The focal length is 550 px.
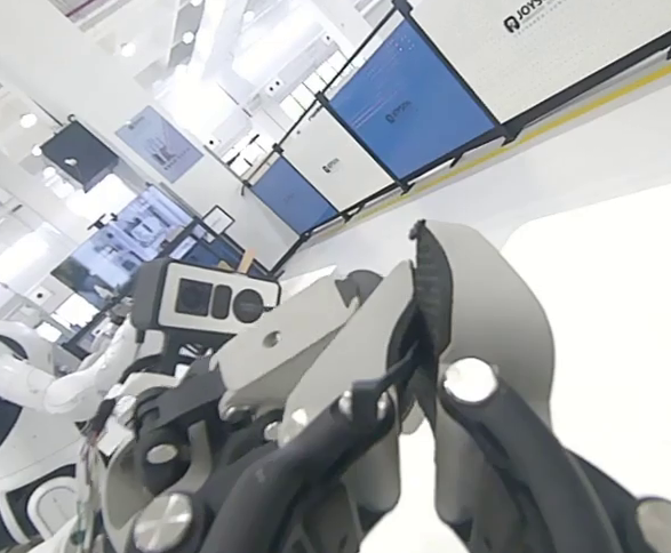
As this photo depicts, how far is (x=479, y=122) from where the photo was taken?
319.6 centimetres

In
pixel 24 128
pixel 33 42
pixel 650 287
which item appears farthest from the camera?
pixel 24 128

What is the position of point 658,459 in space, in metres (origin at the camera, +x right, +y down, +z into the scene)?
(0.216, 0.121, 0.305)

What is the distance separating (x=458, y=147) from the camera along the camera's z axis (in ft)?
11.384

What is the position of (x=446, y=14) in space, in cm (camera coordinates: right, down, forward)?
(65.9, -146.9, 277.5)

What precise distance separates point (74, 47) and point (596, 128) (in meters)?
5.263

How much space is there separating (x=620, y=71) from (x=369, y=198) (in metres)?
2.493

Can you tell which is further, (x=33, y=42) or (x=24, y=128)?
(x=24, y=128)

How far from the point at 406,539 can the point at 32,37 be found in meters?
6.363

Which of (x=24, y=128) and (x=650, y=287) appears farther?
(x=24, y=128)

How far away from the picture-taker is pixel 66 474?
1.704m

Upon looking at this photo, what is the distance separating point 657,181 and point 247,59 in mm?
6098

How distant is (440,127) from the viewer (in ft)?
11.265

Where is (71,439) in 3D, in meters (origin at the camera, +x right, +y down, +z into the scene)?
(-0.757, 0.488, 1.715)

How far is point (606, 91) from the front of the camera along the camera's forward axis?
7.822ft

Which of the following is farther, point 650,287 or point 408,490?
point 408,490

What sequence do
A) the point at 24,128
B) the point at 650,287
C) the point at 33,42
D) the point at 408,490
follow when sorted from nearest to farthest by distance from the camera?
the point at 650,287 < the point at 408,490 < the point at 33,42 < the point at 24,128

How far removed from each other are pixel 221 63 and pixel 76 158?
227.2 centimetres

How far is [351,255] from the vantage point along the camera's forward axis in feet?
13.215

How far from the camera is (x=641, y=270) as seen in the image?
1.443ft

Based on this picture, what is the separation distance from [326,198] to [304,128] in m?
0.820

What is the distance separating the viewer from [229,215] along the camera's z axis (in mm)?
5335

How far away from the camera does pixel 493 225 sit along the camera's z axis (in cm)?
240.5
